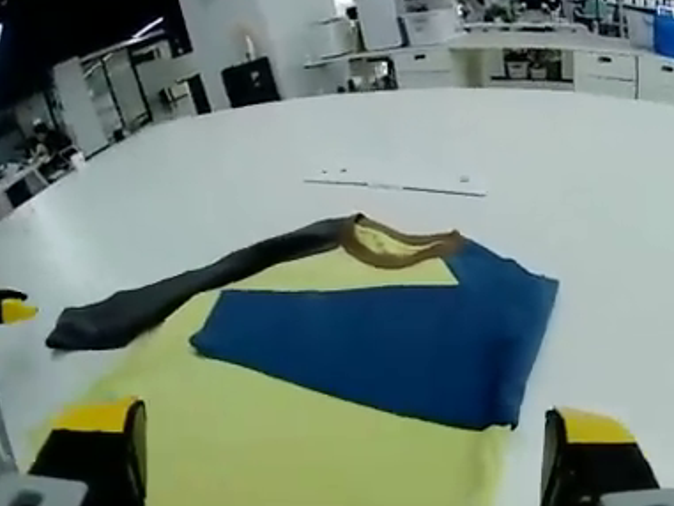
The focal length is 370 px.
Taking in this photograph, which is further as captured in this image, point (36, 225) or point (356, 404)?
point (36, 225)

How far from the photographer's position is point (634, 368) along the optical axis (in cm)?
20.5

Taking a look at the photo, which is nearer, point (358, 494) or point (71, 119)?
point (358, 494)

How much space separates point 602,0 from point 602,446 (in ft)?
18.007

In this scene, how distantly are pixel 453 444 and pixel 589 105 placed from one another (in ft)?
2.713

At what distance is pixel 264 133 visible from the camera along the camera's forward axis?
945mm

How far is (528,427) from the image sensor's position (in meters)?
0.204

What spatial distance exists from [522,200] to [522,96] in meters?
0.544

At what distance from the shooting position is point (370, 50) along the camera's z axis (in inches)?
83.94

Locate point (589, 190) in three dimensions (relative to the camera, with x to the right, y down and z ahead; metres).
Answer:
(0.334, -0.079, 0.406)

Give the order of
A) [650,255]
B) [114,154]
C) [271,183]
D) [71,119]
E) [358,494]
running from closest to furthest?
[358,494], [650,255], [271,183], [114,154], [71,119]

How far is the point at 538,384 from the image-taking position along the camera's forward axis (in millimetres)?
227

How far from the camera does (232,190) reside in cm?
64.8

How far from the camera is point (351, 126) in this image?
2.659ft

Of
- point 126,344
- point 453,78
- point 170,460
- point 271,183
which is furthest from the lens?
point 453,78

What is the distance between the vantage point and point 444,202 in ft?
1.501

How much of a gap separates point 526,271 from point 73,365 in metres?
0.492

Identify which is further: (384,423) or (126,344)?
(126,344)

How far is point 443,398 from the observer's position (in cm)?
23.7

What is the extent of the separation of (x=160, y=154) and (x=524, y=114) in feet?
3.473

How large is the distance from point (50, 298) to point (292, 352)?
1.527 ft

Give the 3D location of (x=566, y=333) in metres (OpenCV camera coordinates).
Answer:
(0.184, 0.067, 0.254)

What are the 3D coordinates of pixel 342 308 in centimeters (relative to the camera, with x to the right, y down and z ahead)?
(0.5, 5.0, 33.2)
